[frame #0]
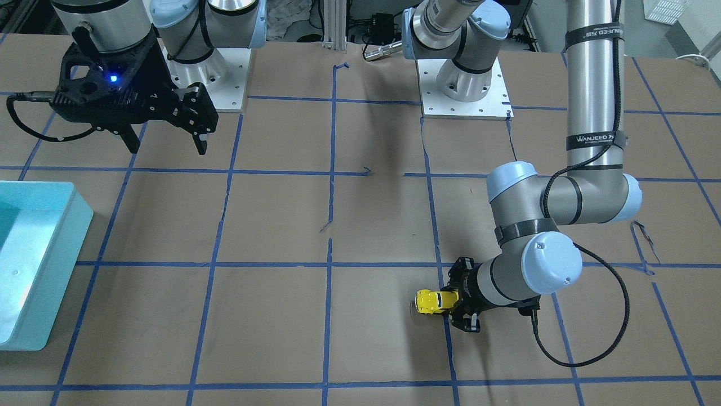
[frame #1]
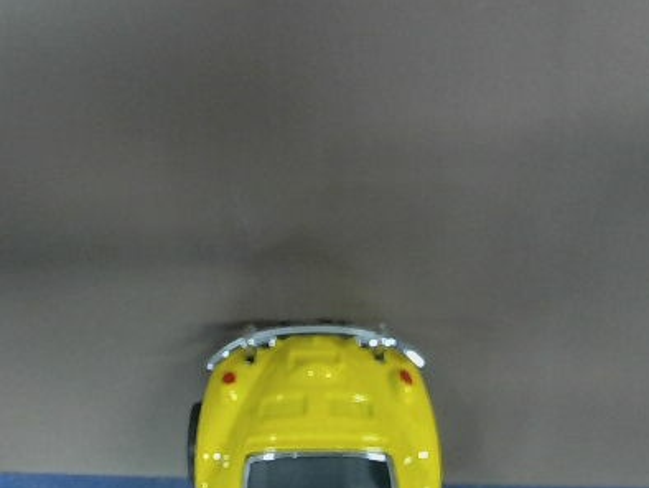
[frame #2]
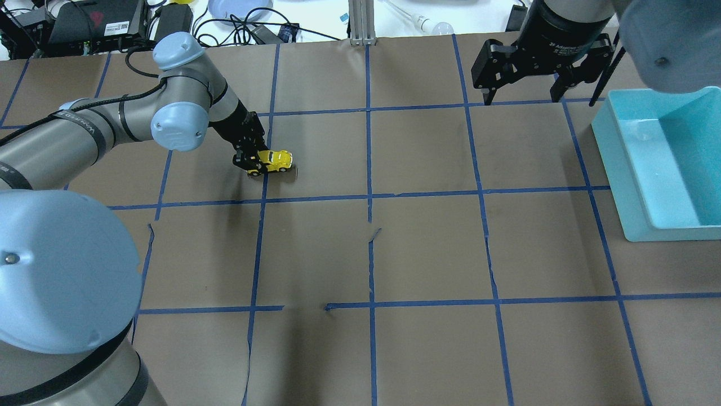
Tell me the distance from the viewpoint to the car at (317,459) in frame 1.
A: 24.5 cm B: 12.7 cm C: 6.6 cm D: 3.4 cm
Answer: B
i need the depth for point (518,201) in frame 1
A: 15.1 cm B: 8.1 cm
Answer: A
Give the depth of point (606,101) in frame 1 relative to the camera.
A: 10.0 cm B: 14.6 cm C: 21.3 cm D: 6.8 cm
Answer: B
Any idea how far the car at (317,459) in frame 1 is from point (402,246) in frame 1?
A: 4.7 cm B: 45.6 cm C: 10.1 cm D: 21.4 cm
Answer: A
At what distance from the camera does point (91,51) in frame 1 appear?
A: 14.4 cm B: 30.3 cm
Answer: A
